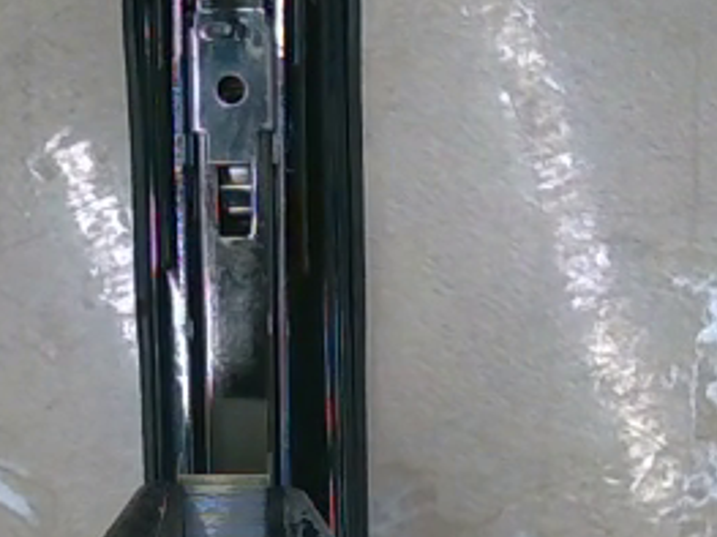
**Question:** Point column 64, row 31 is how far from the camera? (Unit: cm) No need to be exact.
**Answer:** 18 cm, roughly.

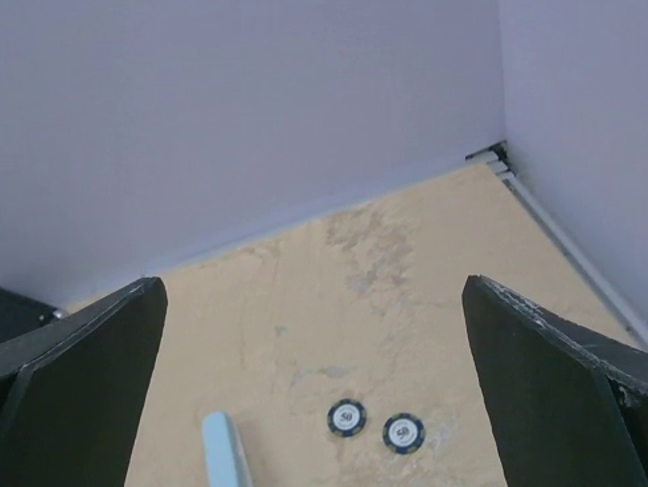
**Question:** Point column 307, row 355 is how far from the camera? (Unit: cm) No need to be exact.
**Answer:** 60 cm, roughly.

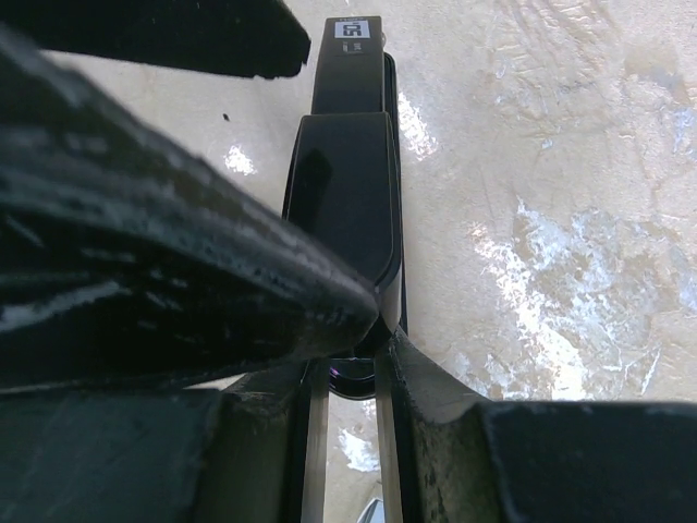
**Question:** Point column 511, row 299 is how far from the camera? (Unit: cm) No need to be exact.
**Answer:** 20 cm, roughly.

